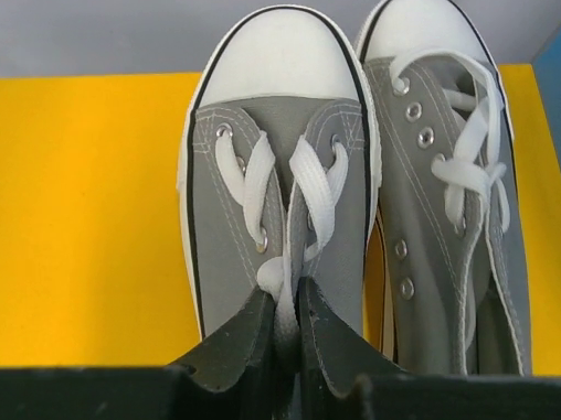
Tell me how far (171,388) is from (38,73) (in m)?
0.512

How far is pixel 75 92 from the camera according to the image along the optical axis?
27.2 centimetres

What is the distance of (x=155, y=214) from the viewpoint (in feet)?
0.792

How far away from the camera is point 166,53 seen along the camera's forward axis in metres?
0.431

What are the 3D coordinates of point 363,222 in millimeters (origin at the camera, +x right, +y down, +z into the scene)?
(32, 5, 165)

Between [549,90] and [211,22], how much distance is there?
0.280 metres

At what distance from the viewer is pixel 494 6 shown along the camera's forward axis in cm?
37.0

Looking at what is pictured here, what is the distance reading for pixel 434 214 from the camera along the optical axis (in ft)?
0.561

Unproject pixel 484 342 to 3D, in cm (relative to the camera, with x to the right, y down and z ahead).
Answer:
(7.9, 5.1, 16.1)

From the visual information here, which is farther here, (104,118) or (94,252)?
(104,118)

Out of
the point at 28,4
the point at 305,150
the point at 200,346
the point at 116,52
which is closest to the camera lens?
the point at 200,346

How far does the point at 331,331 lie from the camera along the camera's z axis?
0.095 meters

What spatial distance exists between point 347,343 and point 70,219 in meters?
0.200

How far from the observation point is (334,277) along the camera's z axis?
151 millimetres

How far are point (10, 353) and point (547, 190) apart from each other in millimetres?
303

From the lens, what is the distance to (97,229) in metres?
0.238

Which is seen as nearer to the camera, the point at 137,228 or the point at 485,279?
the point at 485,279

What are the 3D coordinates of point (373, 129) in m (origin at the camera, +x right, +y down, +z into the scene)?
(0.037, -0.032, 0.173)

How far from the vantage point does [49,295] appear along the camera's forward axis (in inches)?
8.84

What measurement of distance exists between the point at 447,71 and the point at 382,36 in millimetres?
44

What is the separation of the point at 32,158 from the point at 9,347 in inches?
4.16

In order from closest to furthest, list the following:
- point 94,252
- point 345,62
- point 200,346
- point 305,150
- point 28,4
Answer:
point 200,346, point 305,150, point 345,62, point 94,252, point 28,4

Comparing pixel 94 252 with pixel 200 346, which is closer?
pixel 200 346
